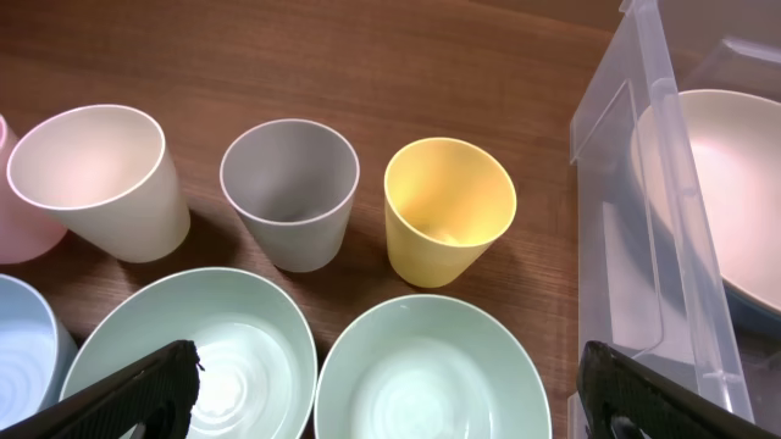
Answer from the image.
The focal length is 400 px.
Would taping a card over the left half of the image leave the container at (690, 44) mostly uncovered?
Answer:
yes
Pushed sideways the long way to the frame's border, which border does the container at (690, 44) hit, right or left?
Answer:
left
